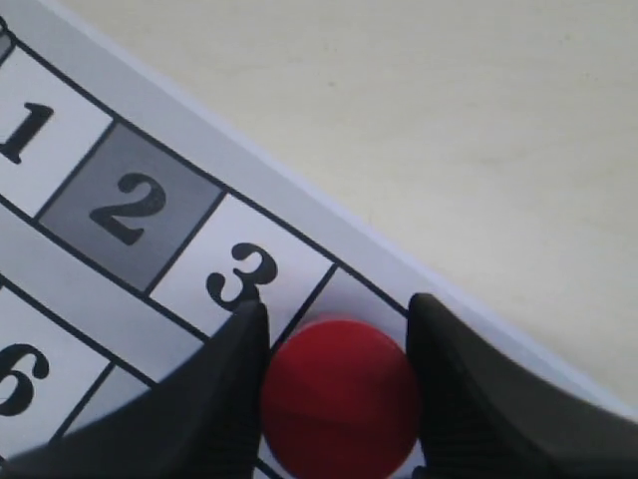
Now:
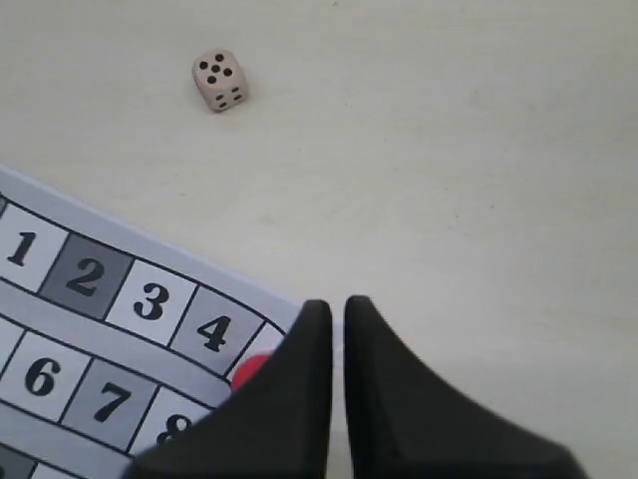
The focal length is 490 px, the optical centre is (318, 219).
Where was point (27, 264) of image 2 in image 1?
[26, 164]
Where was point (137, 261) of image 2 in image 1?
[229, 197]
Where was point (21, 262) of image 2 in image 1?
[17, 158]
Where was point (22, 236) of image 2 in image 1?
[28, 109]
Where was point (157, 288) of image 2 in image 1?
[255, 255]
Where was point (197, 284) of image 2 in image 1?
[332, 263]
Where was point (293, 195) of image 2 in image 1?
[544, 125]
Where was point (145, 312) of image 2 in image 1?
[226, 296]
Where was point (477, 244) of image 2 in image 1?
out of view
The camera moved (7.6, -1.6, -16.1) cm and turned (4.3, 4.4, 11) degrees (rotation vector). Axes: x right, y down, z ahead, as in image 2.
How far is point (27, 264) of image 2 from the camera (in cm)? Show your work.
Match in image 1: (26, 164)
Lens distortion: small
Without the rotation = (26, 164) rotated by (-4.3, -4.4, -11) degrees = (-29, 262)
Parallax in x = -29 - 27 = -56 px
Pixels from centre = -29 - 318 = -347 px
Depth = (focal length * move right - pixels from centre * move ahead) / parallax = (490 * 7.6 - (-347) * (-16.1)) / (-56) = (3724 - 5586.7) / (-56) = -1862.7 / (-56) = 33.3 cm
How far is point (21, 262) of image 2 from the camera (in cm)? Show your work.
Match in image 1: (17, 158)
Lens distortion: small
Without the rotation = (17, 158) rotated by (-4.3, -4.4, -11) degrees = (-40, 258)
Parallax in x = -40 - 21 = -61 px
Pixels from centre = -40 - 318 = -358 px
Depth = (focal length * move right - pixels from centre * move ahead) / parallax = (490 * 7.6 - (-358) * (-16.1)) / (-61) = (3724 - 5763.8) / (-61) = -2039.8 / (-61) = 33.4 cm
